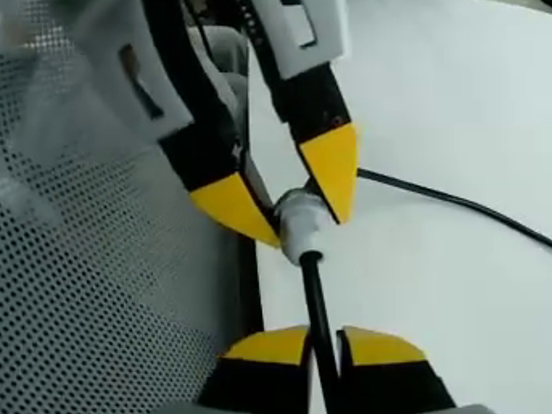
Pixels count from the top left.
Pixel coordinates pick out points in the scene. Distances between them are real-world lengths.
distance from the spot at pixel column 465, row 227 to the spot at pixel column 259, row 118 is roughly 0.207 meters
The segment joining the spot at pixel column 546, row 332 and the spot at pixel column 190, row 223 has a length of 0.293 meters.
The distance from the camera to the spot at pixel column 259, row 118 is 0.311 meters.
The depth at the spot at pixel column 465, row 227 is 0.242 meters.
